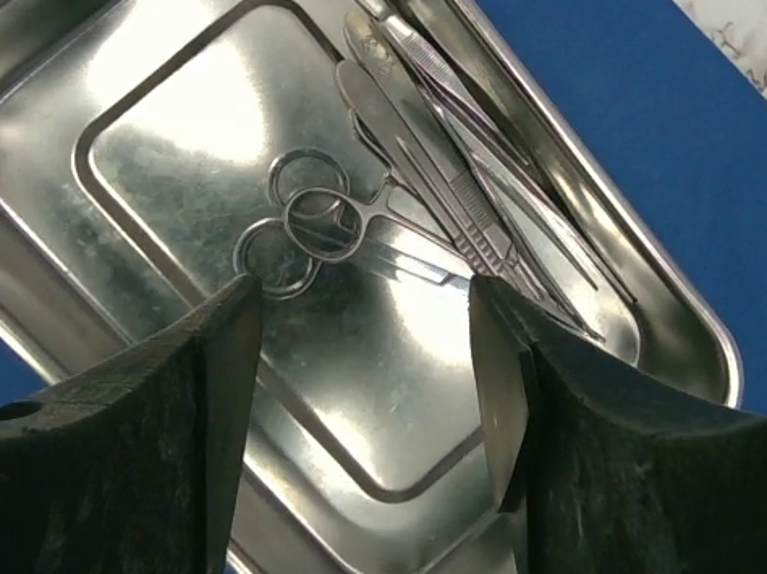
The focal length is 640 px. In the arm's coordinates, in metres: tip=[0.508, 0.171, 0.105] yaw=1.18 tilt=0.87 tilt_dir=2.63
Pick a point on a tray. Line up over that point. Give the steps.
Tray: at (80, 136)
Going straight down, the gripper lands at: (341, 257)
Error right in the image ≈ -0.086 m
Error up in the image ≈ 0.043 m
Image right, in the arm's axes = (cos(yaw), sin(yaw)) = (cos(1.18), sin(1.18)) = (0.381, 0.925)
Image up, in the arm's axes = (-sin(yaw), cos(yaw)) = (-0.925, 0.381)
Move = error right × image right + error up × image up = -0.086 × (0.381, 0.925) + 0.043 × (-0.925, 0.381) = (-0.073, -0.063) m
Goal = tip + move = (0.508, 0.171) + (-0.073, -0.063) = (0.435, 0.108) m
Distance to move = √((-0.073)² + (-0.063)²) = 0.096 m
Lined up already (within 0.02 m)? 0.096 ≥ 0.02, so no
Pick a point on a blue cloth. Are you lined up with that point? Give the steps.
Blue cloth: at (756, 220)
Going straight down, the gripper lands at: (341, 257)
Error right in the image ≈ 0.160 m
Error up in the image ≈ 0.011 m
Image right, in the arm's axes = (cos(yaw), sin(yaw)) = (cos(1.18), sin(1.18)) = (0.381, 0.925)
Image up, in the arm's axes = (-sin(yaw), cos(yaw)) = (-0.925, 0.381)
Move = error right × image right + error up × image up = 0.160 × (0.381, 0.925) + 0.011 × (-0.925, 0.381) = (0.051, 0.152) m
Goal = tip + move = (0.508, 0.171) + (0.051, 0.152) = (0.559, 0.323) m
Distance to move = √(0.051² + 0.152²) = 0.160 m
Lined up (within 0.02 m)? 0.160 ≥ 0.02, so no
